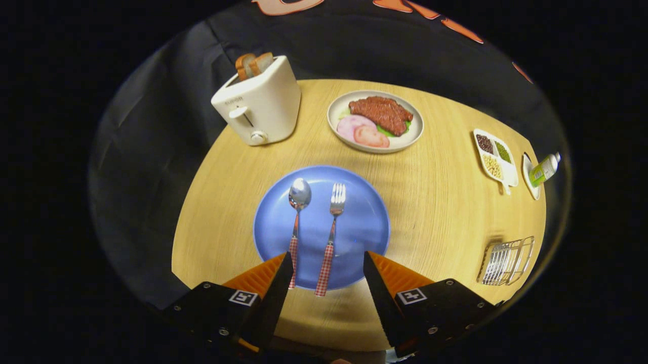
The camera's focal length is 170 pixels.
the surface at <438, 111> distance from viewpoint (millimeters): 330
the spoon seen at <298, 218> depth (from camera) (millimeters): 258
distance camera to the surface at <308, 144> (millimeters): 332
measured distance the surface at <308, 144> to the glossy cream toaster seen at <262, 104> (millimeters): 139
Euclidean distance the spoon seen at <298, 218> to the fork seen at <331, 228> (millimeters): 58
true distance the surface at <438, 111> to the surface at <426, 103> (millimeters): 45
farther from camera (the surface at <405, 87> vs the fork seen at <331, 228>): surface at <405, 87>
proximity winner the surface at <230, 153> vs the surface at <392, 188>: surface at <392, 188>
